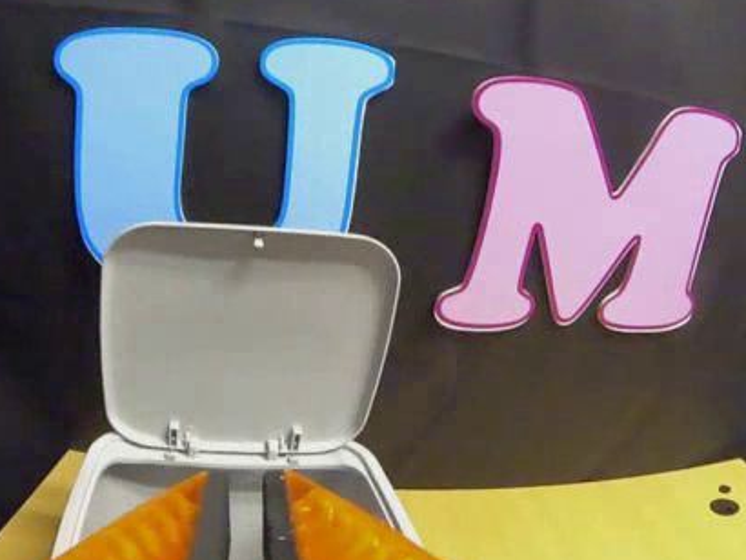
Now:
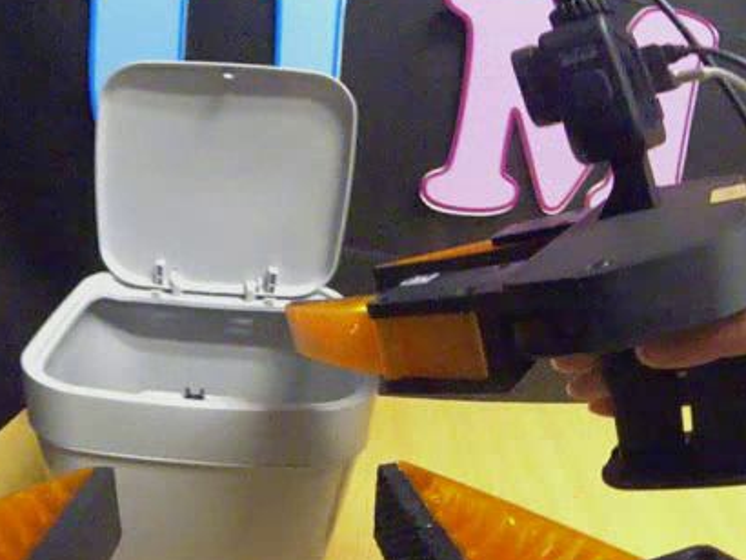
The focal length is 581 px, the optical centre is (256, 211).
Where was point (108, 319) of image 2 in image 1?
[125, 481]
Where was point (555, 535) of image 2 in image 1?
on the gripper
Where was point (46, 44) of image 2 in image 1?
[24, 143]
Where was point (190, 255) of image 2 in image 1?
[206, 416]
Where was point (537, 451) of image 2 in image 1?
[536, 533]
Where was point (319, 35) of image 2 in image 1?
[335, 150]
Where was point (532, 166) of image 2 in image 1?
[549, 280]
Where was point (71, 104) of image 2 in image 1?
[53, 212]
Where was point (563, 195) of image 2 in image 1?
[577, 307]
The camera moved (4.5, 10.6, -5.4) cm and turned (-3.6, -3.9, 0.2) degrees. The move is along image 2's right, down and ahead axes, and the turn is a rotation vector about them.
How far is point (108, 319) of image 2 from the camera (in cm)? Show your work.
Match in image 1: (125, 481)
Lens distortion: too large to triangulate
Depth by eye ≈ 45.7 cm
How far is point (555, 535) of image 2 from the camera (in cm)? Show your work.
Match in image 1: it moves with the camera, so can't triangulate
Depth by eye ≈ 9.2 cm
